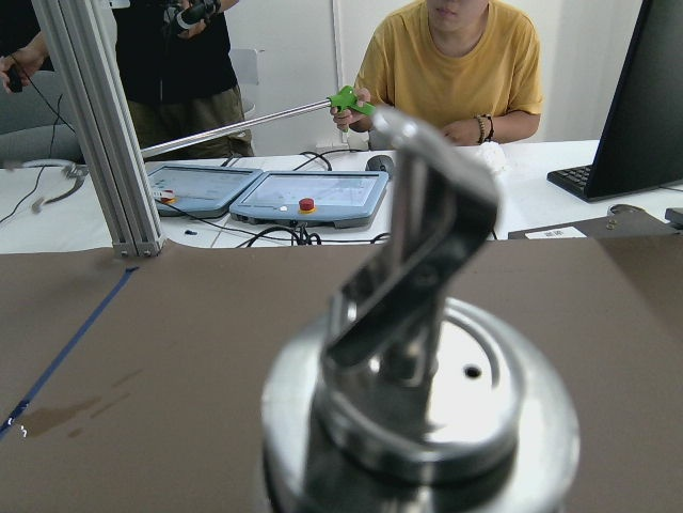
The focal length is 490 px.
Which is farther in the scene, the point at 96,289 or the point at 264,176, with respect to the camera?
the point at 264,176

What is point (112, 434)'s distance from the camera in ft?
1.38

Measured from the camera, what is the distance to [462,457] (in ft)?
0.47

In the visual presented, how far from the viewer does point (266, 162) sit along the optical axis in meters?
1.27

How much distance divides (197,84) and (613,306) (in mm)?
1413

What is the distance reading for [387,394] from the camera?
6.22 inches

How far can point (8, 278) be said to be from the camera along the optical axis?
2.188 feet

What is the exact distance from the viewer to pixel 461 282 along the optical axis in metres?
0.58

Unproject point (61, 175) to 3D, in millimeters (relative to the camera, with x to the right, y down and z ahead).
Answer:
(-768, -216, 1346)

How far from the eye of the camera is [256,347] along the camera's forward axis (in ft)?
1.67

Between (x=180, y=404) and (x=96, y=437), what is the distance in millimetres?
72

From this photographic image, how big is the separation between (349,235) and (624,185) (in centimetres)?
44.3

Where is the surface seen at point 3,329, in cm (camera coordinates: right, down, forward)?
(-38.9, 8.6, 56.5)

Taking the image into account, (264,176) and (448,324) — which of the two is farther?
(264,176)

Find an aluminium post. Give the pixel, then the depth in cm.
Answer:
(100, 127), 59.1 cm

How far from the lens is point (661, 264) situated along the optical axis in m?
0.59

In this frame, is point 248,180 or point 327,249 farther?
point 248,180

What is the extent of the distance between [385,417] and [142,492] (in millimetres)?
304
